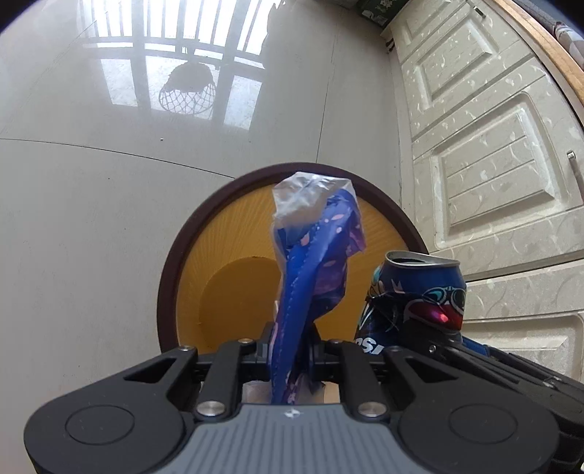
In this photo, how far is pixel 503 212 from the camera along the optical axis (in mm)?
308

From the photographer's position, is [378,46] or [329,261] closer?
[329,261]

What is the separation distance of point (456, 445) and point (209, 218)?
18.8cm

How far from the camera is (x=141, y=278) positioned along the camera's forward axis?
0.399 metres

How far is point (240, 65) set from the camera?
0.540 metres

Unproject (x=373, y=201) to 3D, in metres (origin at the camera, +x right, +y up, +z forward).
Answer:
(0.078, 0.061, 0.246)

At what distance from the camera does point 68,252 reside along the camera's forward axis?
35.7 cm

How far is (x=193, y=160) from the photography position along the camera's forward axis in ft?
1.515

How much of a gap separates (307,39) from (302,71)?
198 millimetres

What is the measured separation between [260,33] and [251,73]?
219mm

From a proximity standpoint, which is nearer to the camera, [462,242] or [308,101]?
[462,242]

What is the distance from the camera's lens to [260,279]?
42.2 cm

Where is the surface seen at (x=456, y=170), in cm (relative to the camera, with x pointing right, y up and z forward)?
(30.4, 17.7, 41.4)

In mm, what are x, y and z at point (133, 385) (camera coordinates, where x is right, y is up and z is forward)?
(-45, -34, 63)

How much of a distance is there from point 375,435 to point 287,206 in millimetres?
100

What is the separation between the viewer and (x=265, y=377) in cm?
9.6

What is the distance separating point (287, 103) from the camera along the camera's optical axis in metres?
0.558

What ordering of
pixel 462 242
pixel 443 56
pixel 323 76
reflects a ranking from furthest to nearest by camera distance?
pixel 323 76 → pixel 443 56 → pixel 462 242

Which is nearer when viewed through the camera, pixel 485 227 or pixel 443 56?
pixel 485 227

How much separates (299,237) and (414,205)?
51.2 cm

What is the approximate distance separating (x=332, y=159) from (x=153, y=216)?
15.25 inches

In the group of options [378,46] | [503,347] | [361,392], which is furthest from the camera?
[378,46]

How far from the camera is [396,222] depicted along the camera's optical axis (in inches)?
9.81
